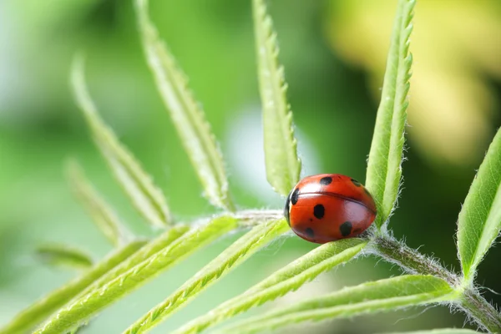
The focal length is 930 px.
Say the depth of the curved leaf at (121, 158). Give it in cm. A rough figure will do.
8 cm
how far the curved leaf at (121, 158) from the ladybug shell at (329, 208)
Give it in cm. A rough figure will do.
2 cm
